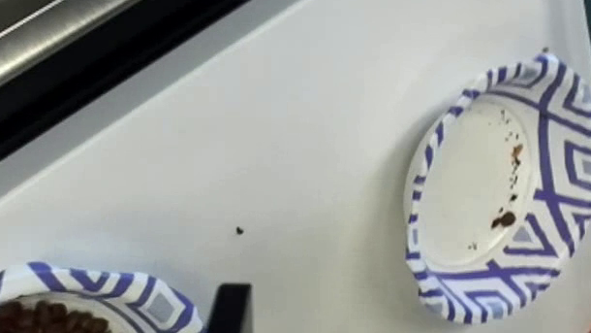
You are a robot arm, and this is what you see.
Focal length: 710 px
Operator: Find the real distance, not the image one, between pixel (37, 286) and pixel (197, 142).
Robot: 3.8 in
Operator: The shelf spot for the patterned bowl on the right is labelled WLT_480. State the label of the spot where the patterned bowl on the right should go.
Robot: WLT_480
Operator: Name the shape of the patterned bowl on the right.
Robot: Round
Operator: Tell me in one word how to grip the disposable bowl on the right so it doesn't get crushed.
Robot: Gently
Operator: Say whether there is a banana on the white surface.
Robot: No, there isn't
